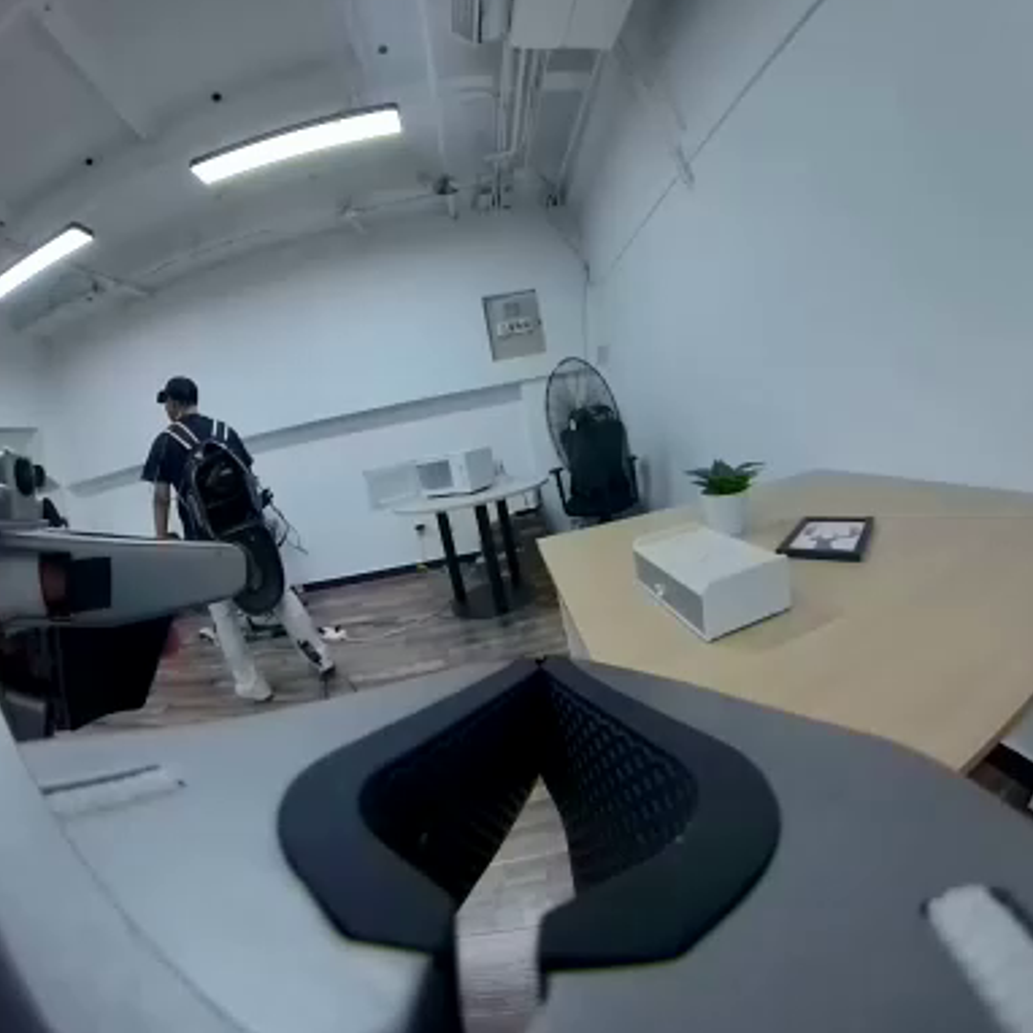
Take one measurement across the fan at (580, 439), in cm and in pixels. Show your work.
Real size ~ 48.9 cm
Opposite edges: (554, 442), (624, 435)
Apparent size = sqrt((624 - 554)**2 + (442 - 435)**2) = 70 px
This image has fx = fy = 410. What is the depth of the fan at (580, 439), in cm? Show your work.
Depth = focal length * real size / apparent size = 410 * 48.9 / 70 = 286.4 cm
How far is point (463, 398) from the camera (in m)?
3.400
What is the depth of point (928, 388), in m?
0.811
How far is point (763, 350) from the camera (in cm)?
145.8
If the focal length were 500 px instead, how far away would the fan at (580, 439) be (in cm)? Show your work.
Depth = focal length * real size / apparent size = 500 * 48.9 / 70 = 349.3 cm
